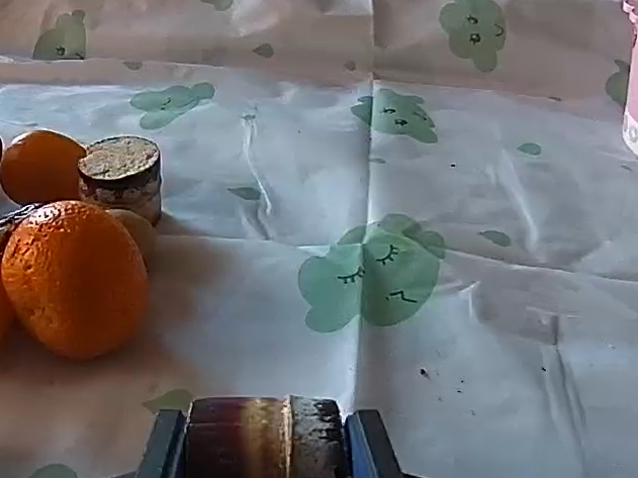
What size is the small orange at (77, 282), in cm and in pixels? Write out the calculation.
Real size ~ 4.6 cm
Endpoints: (40, 207), (112, 350)
Apparent size = sqrt((112 - 40)**2 + (350 - 207)**2) = 160 px
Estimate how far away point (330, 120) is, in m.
0.311
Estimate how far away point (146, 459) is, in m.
0.101
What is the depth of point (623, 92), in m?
0.346
